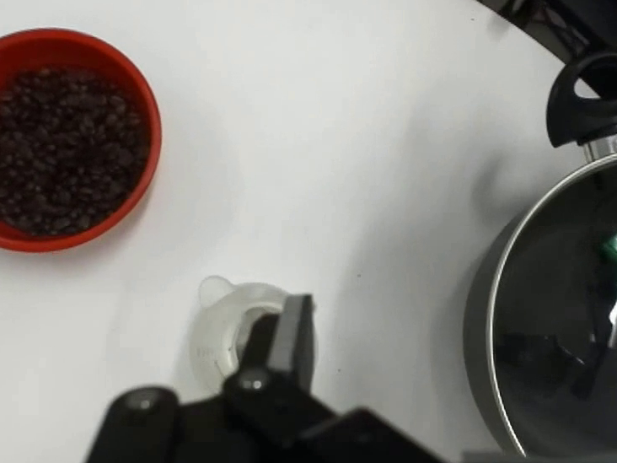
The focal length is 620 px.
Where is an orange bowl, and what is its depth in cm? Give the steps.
Pixel: (34, 49)
Opposite edges: (42, 29), (42, 251)
Apparent size = 251 - 29 = 222 px
Real size ≈ 16.1 cm
Depth = focal length · real size / apparent size = 620 · 16.1 / 222 = 45.0 cm
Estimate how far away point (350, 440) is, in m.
0.09
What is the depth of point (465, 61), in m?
0.52
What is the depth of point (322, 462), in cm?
9.0
